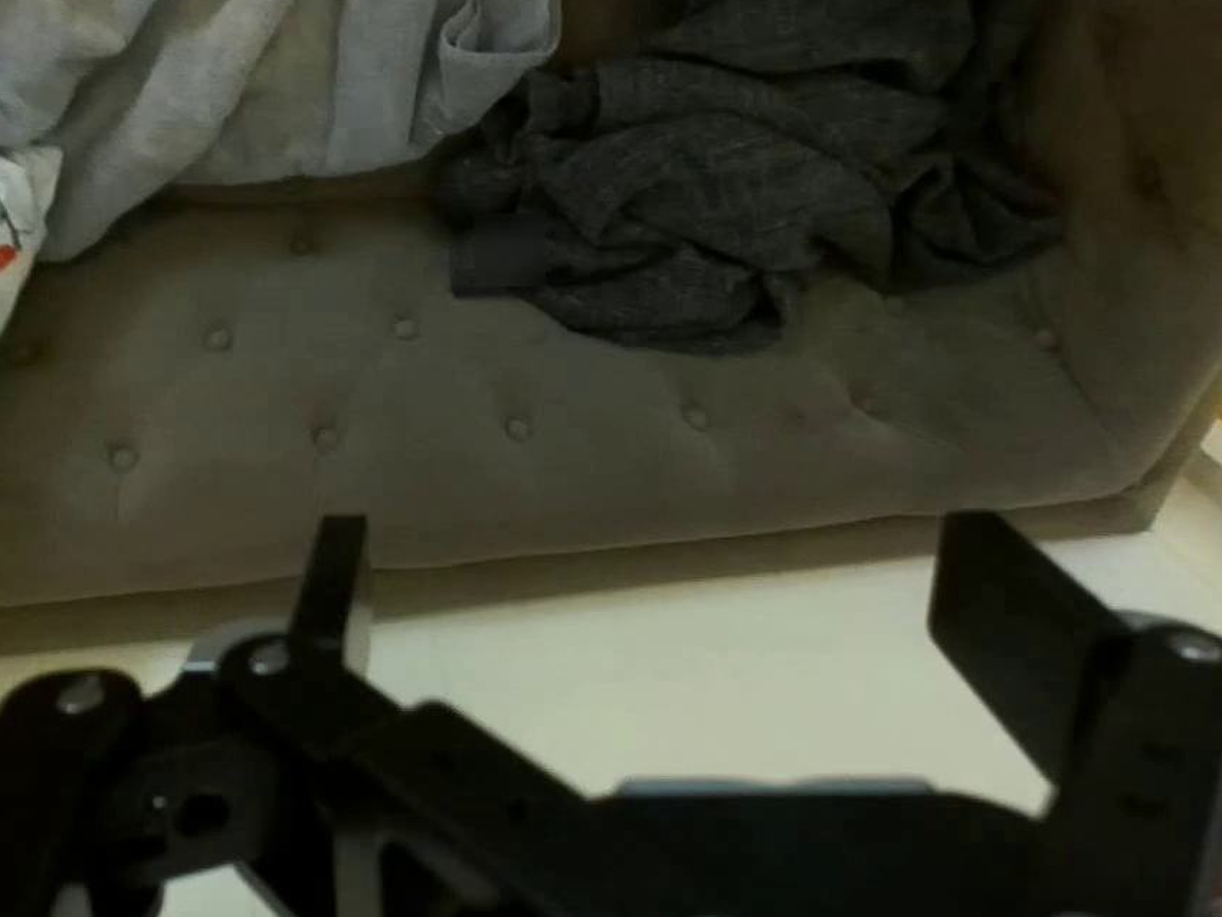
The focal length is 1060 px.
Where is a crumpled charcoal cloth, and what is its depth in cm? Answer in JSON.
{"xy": [754, 173], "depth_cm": 88.3}
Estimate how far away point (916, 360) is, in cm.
100.8
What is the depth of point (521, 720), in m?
0.873
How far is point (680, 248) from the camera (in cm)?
92.2
